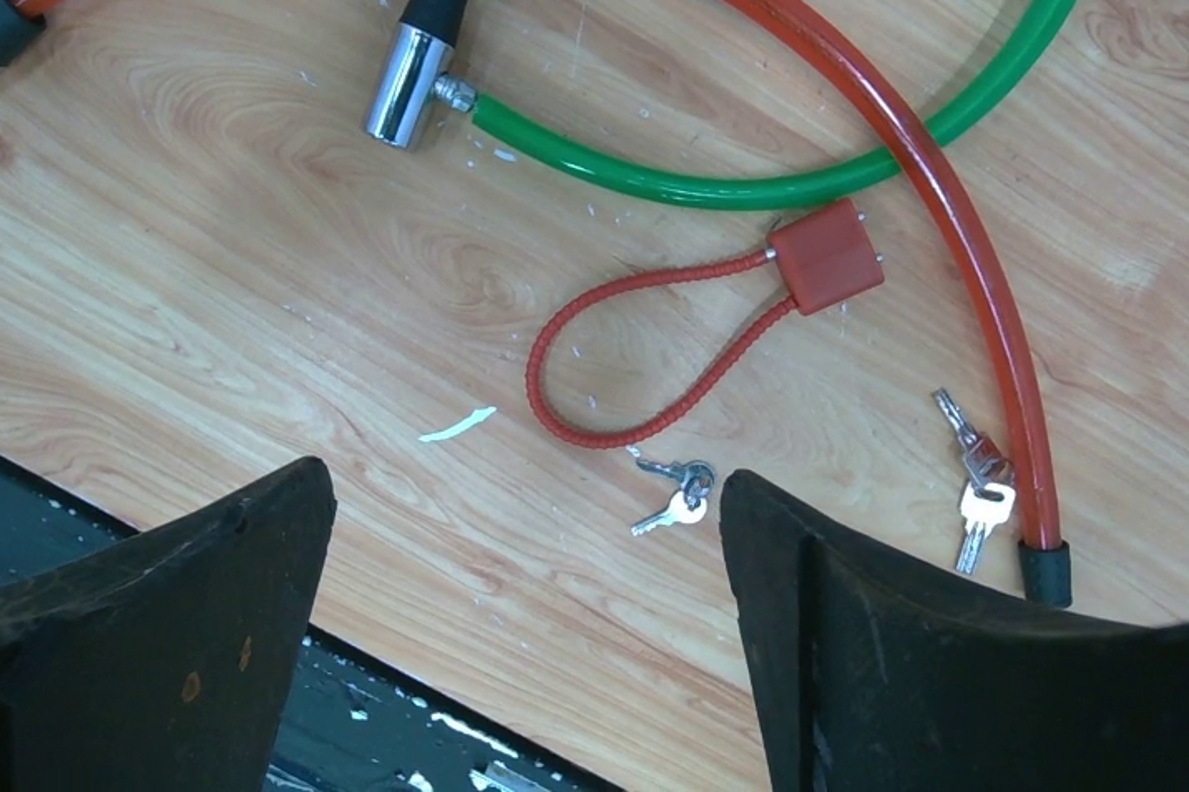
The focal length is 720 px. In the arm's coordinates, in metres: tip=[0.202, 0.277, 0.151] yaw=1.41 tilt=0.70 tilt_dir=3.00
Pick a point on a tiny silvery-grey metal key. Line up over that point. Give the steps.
Tiny silvery-grey metal key: at (985, 508)
Spot straight below the gripper: (546, 376)
Offset right in the picture ≈ 0.177 m
Offset up in the picture ≈ -0.055 m
Picture right, in the arm's axes = (cos(yaw), sin(yaw)) = (cos(1.41), sin(1.41)) = (0.160, 0.987)
Picture up, in the arm's axes = (-sin(yaw), cos(yaw)) = (-0.987, 0.160)
Move = offset right × picture right + offset up × picture up = 0.177 × (0.160, 0.987) + (-0.055) × (-0.987, 0.160) = (0.083, 0.166) m
Goal = tip + move = (0.202, 0.277) + (0.083, 0.166) = (0.285, 0.443) m
Distance to move = √(0.083² + 0.166²) = 0.186 m
Lined up before the move (within 0.02 m)? 0.186 ≥ 0.02, so no
